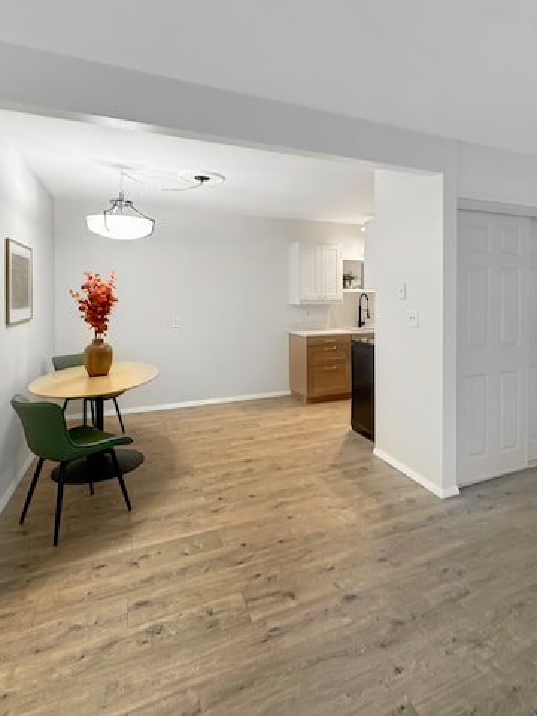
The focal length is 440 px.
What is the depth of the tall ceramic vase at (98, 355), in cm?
334.4
